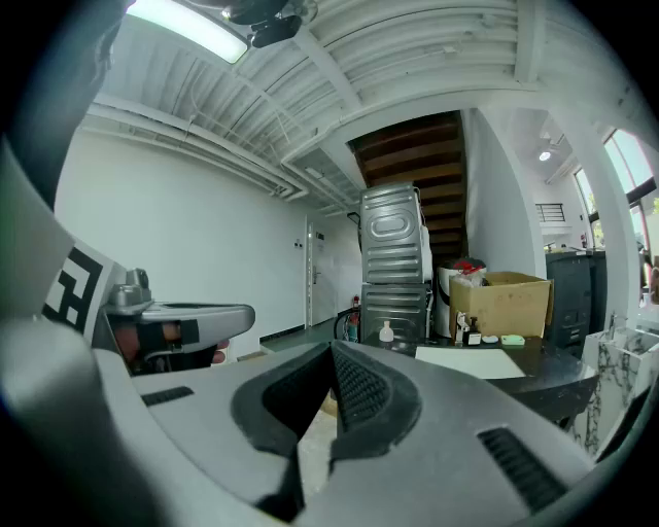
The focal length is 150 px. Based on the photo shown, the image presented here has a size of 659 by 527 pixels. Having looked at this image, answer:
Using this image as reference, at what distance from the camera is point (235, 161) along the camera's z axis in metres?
1.46

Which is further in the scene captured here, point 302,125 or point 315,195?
point 315,195

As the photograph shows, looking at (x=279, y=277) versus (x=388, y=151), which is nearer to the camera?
(x=388, y=151)

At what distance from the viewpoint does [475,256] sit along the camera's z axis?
1.79 m

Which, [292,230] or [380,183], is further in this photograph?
[292,230]

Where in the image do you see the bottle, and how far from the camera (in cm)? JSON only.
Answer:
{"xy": [386, 330], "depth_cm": 78.5}

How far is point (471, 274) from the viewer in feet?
2.70

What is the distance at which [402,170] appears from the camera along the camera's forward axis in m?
1.69

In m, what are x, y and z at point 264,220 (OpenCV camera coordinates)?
(-0.977, -0.637, 2.123)

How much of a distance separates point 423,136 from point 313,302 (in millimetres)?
2940

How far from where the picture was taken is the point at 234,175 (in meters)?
1.74

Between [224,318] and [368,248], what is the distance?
4.016 ft

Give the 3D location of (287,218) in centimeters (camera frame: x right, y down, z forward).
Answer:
(-72.8, -76.6, 250.0)

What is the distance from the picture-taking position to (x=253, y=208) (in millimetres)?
1989

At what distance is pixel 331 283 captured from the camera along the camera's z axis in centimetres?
335.1

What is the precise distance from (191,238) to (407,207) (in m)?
2.11

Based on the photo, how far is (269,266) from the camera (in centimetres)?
216.2

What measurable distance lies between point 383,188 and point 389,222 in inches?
12.34
